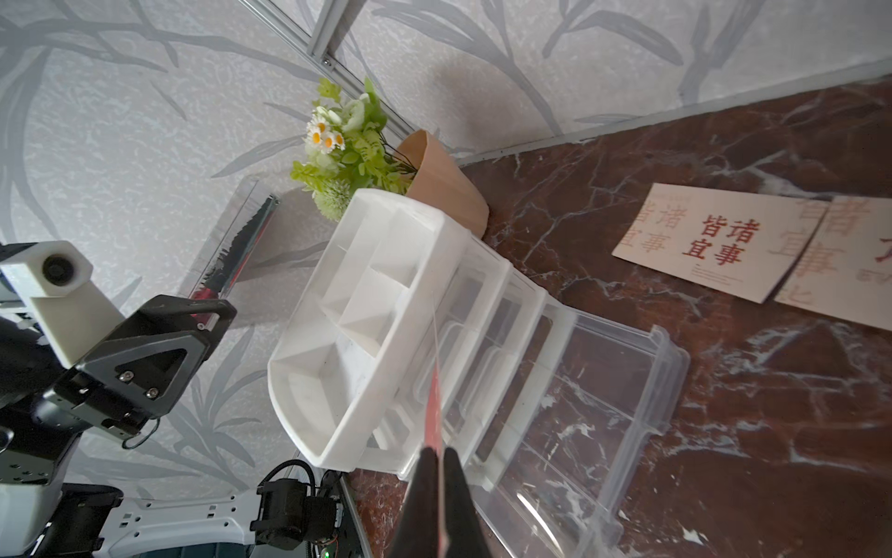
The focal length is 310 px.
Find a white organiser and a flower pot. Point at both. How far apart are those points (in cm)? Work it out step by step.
White organiser: at (540, 365), depth ≈ 39.9 cm
Flower pot: at (441, 187), depth ≈ 51.8 cm
Offset in the image plane ≈ 27.4 cm
Depth offset = 51.8 − 39.9 = 11.9 cm
Straight-line distance = √(offset in the image plane² + depth offset²) = √(27.4² + 11.9²) = 29.9 cm
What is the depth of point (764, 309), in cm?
26.6
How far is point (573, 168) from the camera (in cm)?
50.0
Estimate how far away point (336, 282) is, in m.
0.343
